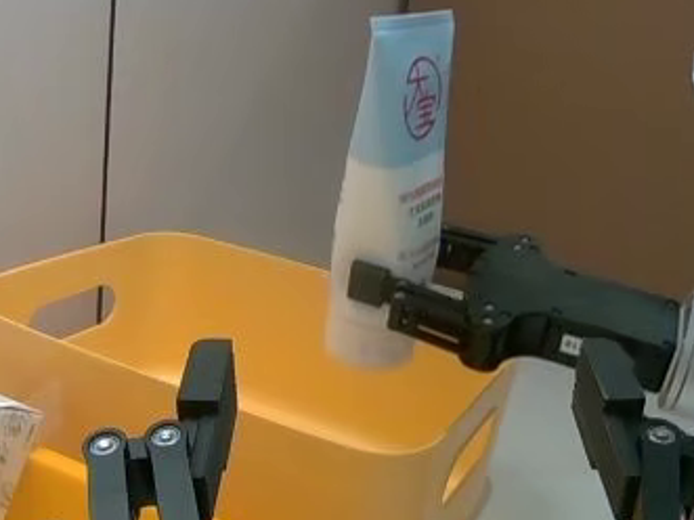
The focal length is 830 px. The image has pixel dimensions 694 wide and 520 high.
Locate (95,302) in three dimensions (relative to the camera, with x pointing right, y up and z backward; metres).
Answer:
(-0.185, -0.031, -0.618)

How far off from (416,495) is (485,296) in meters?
0.10

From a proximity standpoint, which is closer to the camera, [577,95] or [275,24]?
[275,24]

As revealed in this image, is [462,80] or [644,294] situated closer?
[644,294]

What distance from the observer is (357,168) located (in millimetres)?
373

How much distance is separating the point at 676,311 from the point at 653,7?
0.53 metres

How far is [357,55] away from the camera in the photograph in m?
0.88

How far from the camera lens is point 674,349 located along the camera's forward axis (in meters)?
0.35

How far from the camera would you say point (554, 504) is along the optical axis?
0.59 m

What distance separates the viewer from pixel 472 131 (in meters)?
0.92

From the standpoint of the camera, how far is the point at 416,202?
1.245 ft

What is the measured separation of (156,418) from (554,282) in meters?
0.21

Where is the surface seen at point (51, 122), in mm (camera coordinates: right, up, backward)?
(-194, 91, -545)

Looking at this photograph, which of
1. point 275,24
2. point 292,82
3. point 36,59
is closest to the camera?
point 36,59

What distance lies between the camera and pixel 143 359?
63.7 cm

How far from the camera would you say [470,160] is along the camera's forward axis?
0.93m

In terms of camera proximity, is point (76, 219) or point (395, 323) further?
point (76, 219)

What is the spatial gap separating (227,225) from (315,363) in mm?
196

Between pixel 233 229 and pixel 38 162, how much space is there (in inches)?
9.64

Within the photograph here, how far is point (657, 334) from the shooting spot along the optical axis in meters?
0.36

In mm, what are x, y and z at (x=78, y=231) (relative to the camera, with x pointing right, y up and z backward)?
(-190, 21, -594)

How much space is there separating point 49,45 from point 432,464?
35.4 centimetres

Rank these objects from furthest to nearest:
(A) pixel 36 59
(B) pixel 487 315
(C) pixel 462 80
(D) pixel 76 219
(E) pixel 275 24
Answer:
1. (C) pixel 462 80
2. (E) pixel 275 24
3. (D) pixel 76 219
4. (A) pixel 36 59
5. (B) pixel 487 315
